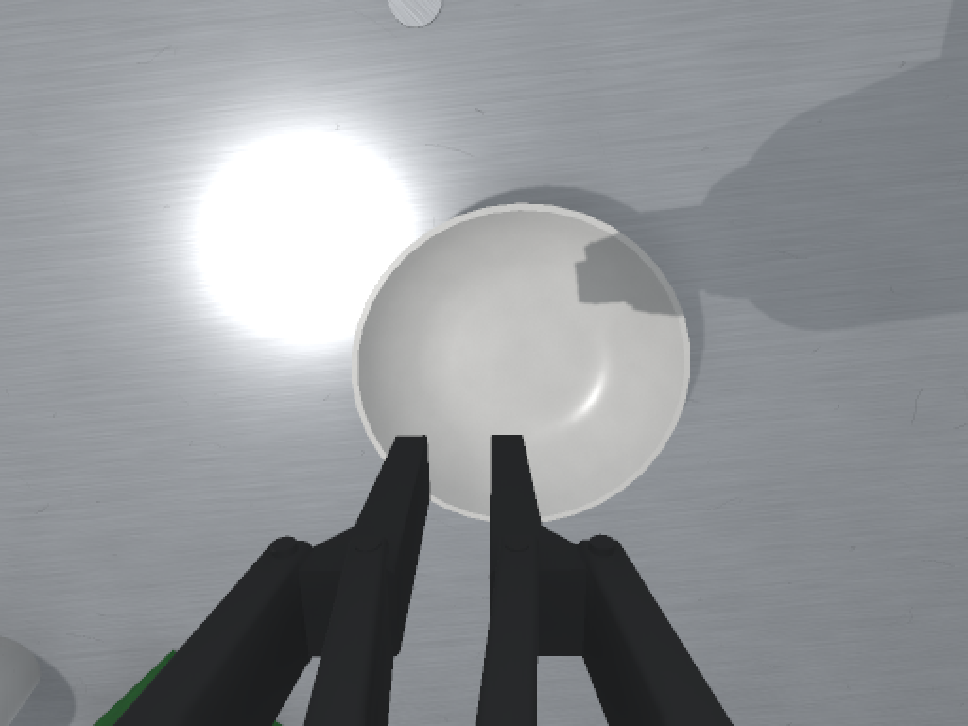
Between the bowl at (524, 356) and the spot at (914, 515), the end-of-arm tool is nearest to the bowl.
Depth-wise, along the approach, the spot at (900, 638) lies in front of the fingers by 18cm.
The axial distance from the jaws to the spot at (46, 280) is 17cm.
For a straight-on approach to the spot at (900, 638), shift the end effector 27cm right and 21cm down.
